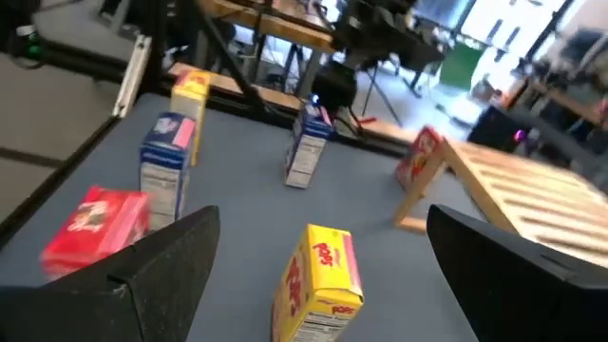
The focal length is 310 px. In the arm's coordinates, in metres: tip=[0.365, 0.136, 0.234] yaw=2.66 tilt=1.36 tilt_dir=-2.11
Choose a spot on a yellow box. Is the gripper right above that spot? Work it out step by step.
Yellow box: pixel (191, 88)
Spot straight below the gripper: below the picture
Offset right in the picture: about -0.134 m
Offset up in the picture: about 0.316 m
Picture right, in the arm's axes = (cos(yaw), sin(yaw)) = (cos(2.66), sin(2.66)) = (-0.886, 0.463)
Picture up, in the arm's axes = (-sin(yaw), cos(yaw)) = (-0.463, -0.886)
Move = offset right * picture right + offset up * picture up = -0.134 * (-0.886, 0.463) + 0.316 * (-0.463, -0.886) = (-0.028, -0.342) m
New position = tip + move = (0.365, 0.136) + (-0.028, -0.342) = (0.337, -0.206) m
Distance to move = sqrt((-0.028)^2 + (-0.342)^2) = 0.343 m
Lined up (within 0.02 m)? 0.343 >= 0.02, so no
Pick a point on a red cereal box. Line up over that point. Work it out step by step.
Red cereal box: pixel (106, 224)
Spot straight below the gripper: below the picture
Offset right in the picture: about -0.119 m
Offset up in the picture: about 0.072 m
Picture right, in the arm's axes = (cos(yaw), sin(yaw)) = (cos(2.66), sin(2.66)) = (-0.886, 0.463)
Picture up, in the arm's axes = (-sin(yaw), cos(yaw)) = (-0.463, -0.886)
Move = offset right * picture right + offset up * picture up = -0.119 * (-0.886, 0.463) + 0.072 * (-0.463, -0.886) = (0.072, -0.119) m
New position = tip + move = (0.365, 0.136) + (0.072, -0.119) = (0.437, 0.017) m
Distance to move = sqrt(0.072^2 + (-0.119)^2) = 0.139 m
Already lined up (within 0.02 m)? 0.139 >= 0.02, so no
